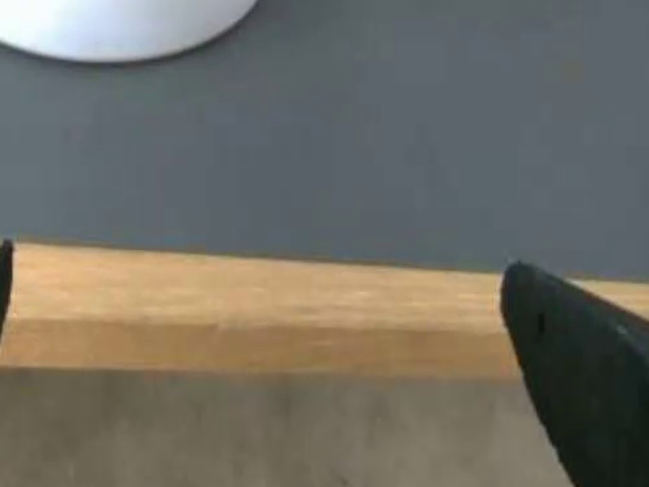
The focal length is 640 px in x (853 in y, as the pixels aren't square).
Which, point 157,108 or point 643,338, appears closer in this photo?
point 643,338

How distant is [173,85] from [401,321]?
13.1cm

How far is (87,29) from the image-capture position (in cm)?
26.3

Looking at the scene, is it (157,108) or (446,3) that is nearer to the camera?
(157,108)

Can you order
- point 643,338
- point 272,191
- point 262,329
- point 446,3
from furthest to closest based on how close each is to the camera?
point 446,3
point 272,191
point 262,329
point 643,338

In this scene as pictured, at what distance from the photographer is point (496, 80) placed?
0.35 m

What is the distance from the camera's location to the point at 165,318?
8.42 inches

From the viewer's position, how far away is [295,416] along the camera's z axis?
113.4cm

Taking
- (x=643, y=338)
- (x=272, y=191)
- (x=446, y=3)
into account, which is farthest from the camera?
(x=446, y=3)

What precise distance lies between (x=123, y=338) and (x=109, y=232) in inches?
1.30

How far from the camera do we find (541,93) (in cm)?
35.1

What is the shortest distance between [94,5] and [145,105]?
1.48 inches

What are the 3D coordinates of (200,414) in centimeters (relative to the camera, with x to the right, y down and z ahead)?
(-22.0, 22.6, 109.1)

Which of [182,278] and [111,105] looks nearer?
[182,278]

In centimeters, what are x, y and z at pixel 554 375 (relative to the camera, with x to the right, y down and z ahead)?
(3.9, 1.7, 11.8)

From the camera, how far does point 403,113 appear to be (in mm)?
314

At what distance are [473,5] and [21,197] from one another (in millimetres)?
272

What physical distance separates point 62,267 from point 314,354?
0.10 m

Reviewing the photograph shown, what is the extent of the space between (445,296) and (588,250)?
0.235 ft

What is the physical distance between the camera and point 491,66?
0.36 meters

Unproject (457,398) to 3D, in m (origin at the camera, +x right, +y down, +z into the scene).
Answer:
(0.242, 0.222, 1.253)

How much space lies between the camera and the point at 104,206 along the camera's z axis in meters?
0.23

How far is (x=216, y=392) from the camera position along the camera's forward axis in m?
1.12
